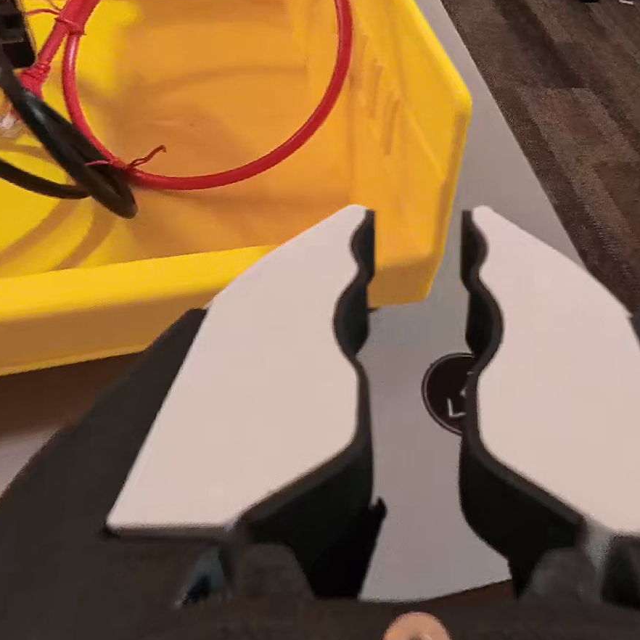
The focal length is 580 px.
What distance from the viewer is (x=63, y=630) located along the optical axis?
0.064m

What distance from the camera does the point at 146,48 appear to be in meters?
0.343

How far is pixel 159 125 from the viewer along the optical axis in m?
0.304

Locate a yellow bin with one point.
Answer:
[402,123]

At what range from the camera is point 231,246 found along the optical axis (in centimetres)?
26.0

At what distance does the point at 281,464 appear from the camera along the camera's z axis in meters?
0.075

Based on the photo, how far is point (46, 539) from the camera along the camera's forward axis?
7.2 cm

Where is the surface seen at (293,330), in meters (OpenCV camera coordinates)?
(-0.003, 0.001, 0.094)

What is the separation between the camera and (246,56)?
1.131 ft

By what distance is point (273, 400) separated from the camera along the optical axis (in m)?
0.084
